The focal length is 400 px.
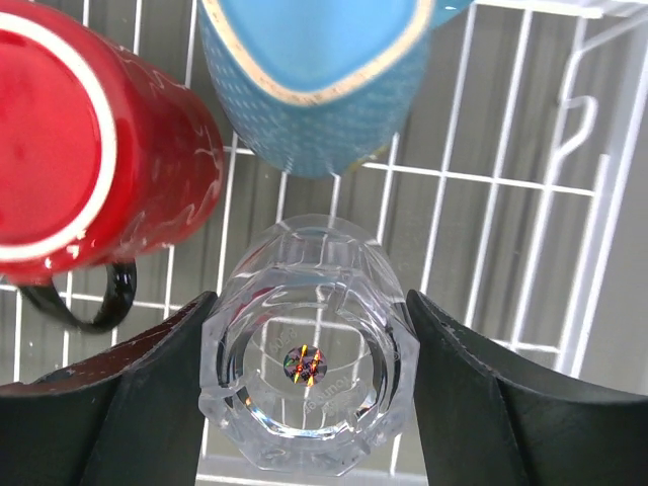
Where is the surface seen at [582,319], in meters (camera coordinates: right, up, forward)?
(0.136, -0.039, 0.207)

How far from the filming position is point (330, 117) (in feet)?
0.338

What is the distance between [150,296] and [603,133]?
298 millimetres

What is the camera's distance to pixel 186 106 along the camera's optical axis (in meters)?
0.161

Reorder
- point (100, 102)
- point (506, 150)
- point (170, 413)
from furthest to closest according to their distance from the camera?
point (506, 150), point (100, 102), point (170, 413)

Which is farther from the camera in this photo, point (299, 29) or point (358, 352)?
point (358, 352)

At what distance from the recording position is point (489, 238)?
24.5cm

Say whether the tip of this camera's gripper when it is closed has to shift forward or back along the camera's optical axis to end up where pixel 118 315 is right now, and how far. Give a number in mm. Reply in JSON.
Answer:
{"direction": "forward", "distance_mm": 39}

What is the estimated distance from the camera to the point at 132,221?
12.7 centimetres

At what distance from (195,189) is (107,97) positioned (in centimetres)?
6.2

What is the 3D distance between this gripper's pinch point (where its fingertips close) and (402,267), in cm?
11.2

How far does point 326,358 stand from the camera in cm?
12.3

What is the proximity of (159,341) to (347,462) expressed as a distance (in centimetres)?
6.6

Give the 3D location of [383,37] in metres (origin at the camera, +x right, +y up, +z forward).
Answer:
(0.014, 0.049, 0.092)

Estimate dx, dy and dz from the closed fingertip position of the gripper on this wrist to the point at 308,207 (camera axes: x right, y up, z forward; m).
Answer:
(-0.006, 0.044, 0.093)

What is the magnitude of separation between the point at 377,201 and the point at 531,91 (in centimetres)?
11.2

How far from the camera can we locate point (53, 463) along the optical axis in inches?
2.14

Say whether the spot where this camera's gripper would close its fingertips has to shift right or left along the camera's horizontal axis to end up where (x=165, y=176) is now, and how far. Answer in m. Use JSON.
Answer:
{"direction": "left", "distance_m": 0.051}

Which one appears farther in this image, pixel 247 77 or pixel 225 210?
pixel 225 210

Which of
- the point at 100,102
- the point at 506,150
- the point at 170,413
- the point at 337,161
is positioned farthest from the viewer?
the point at 506,150

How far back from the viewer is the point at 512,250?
246mm

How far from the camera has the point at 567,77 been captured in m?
0.231

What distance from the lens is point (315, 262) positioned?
0.420ft

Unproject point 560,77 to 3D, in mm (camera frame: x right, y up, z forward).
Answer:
(140, 100, 232)

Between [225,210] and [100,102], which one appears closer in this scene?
[100,102]

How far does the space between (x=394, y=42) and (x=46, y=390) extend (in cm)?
9.7

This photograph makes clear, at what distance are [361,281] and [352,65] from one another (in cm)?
6.2
